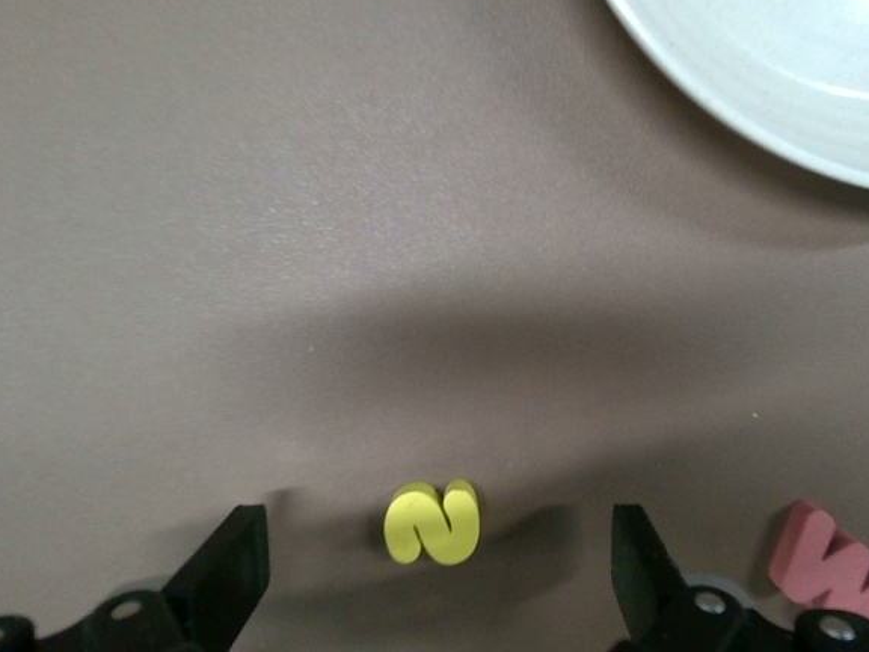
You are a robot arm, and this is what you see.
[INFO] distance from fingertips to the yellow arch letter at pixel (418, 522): 0.015m
